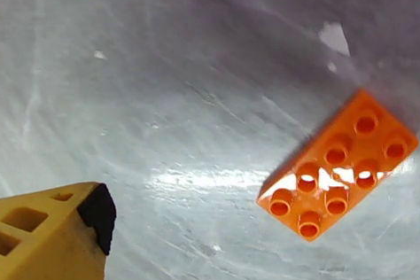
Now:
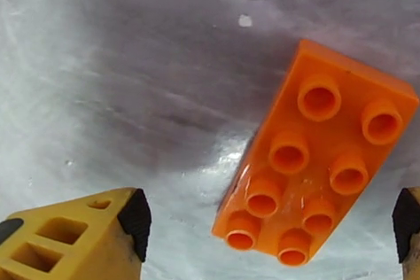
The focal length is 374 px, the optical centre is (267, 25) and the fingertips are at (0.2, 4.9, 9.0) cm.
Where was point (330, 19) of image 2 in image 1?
[381, 80]
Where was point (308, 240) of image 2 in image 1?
[321, 222]
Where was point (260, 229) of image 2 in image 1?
[293, 203]
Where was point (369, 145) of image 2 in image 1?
[383, 162]
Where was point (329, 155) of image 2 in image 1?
[359, 161]
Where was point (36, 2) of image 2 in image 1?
[183, 4]
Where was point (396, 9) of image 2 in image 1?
out of view
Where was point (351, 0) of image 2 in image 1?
[396, 73]
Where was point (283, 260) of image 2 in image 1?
[301, 232]
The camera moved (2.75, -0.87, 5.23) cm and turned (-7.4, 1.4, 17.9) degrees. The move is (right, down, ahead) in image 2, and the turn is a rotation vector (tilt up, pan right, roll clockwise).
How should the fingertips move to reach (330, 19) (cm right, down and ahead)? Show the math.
Match in image 1: (381, 80)
Lens distortion: too large to triangulate
Depth by eye ≈ 8.7 cm
Right of the camera = (x − centre x) × depth / focal length = (330 − 267) × 8.7 / 374 = 1.5 cm
Down from the camera = (y − centre y) × depth / focal length = (19 − 25) × 8.7 / 374 = -0.1 cm
From the fingertips = (right, down, depth) − fingertips = (1.5, -0.1, 8.7) − (0.2, 4.9, 9.0) = (1.3, -5.0, -0.3) cm
Between the fingers? no
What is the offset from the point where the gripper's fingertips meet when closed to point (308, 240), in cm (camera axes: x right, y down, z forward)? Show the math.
Match in image 1: (321, 222)
Lens distortion: small
Corrected for the turn = (321, 222) rotated by (7.4, -1.4, -17.9) degrees = (357, 141)
Shift in y = 141 − 240 = -99 px
Pixels from centre = 141 − 25 = 116 px
Depth = (focal length × move down − pixels from centre × move ahead) / shift = (374 × (-0.87) − 116 × 5.23) / (-99) = (-325.38 − 606.68) / (-99) = -932.06 / (-99) = 9.4 cm
Right of the camera ≈ 1.2 cm
Down from the camera ≈ 6.2 cm
From the fingertips = (right, down, depth) − fingertips = (1.2, 6.2, 9.4) − (0.2, 4.9, 9.0) = (1.0, 1.3, 0.4) cm
Between the fingers? maybe
